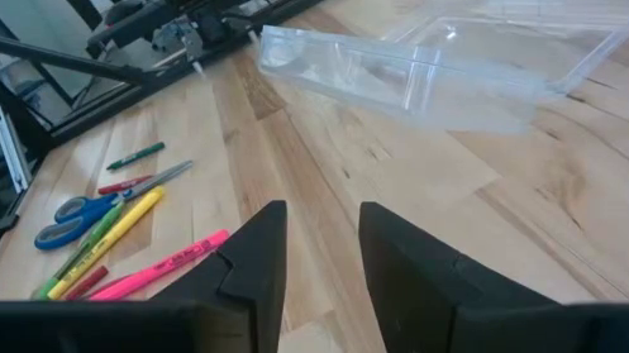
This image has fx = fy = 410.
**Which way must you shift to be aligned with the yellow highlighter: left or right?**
left

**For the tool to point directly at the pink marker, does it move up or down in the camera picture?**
down

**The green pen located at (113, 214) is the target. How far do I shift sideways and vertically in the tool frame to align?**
left 190 millimeters, down 159 millimeters

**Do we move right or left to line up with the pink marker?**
left

